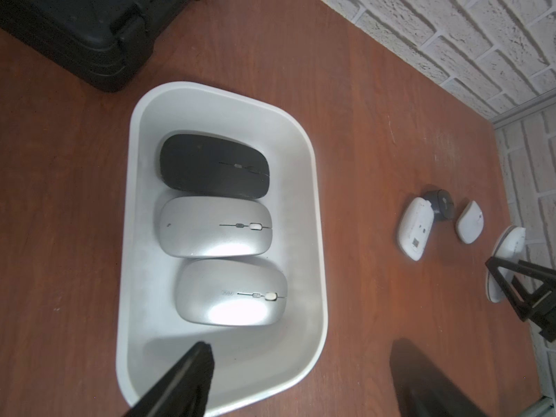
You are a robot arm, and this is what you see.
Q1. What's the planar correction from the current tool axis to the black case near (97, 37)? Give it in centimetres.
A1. 15.3 to the left, 12.0 up

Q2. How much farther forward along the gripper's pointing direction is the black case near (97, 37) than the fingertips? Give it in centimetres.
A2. 14.8

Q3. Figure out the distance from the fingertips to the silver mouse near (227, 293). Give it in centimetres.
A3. 14.5

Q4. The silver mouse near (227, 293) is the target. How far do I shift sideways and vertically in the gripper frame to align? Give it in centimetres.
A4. 7.2 to the left, 7.3 down

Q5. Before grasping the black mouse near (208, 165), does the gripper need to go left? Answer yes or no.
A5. Yes.

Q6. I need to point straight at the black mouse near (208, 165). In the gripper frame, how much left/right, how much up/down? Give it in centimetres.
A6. 9.5 to the left, 2.3 up

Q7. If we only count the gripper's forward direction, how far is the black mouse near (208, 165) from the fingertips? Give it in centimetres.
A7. 16.6

